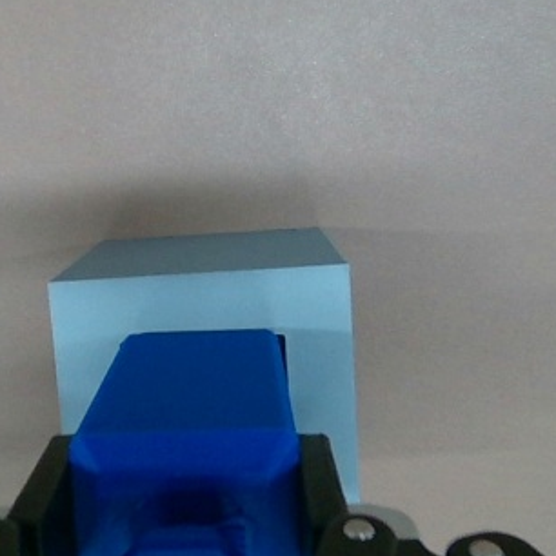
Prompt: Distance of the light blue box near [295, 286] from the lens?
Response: Its depth is about 20.9 cm.

